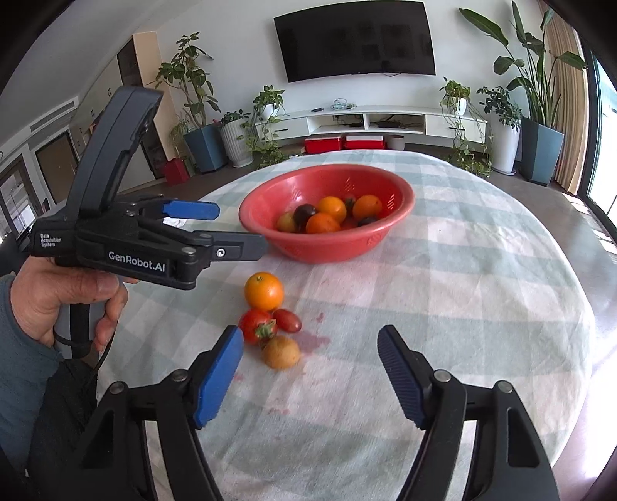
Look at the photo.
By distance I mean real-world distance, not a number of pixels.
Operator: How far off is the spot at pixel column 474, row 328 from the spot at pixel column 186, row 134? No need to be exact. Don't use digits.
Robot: two hundred eighty-eight centimetres
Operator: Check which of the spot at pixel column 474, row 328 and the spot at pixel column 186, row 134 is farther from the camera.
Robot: the spot at pixel column 186, row 134
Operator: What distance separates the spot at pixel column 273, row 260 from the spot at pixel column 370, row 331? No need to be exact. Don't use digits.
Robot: fourteen centimetres
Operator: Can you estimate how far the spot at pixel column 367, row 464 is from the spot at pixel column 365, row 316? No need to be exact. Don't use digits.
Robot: twelve centimetres
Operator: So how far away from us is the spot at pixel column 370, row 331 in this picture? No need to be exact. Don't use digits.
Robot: nineteen centimetres
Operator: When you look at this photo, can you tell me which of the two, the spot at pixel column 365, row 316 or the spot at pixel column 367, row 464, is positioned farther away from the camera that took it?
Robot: the spot at pixel column 365, row 316
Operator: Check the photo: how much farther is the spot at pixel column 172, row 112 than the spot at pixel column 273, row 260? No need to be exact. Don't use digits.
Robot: one hundred ninety-two centimetres
